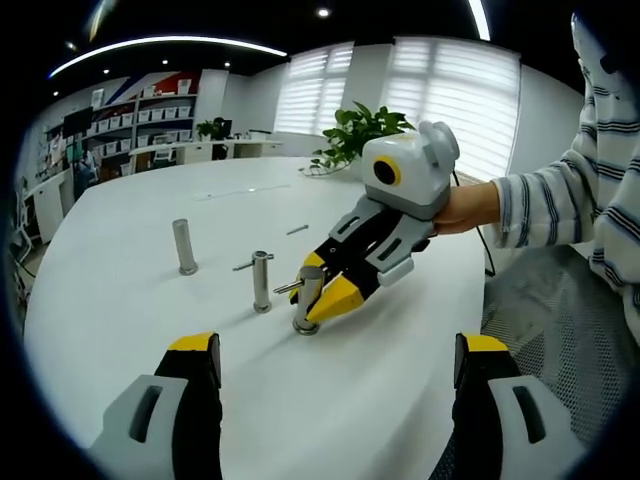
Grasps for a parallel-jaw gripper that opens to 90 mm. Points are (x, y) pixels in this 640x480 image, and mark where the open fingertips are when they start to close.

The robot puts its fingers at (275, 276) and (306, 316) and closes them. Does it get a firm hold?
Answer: No

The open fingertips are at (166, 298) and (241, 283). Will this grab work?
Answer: No

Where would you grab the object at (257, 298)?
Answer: [[215, 292], [290, 275]]

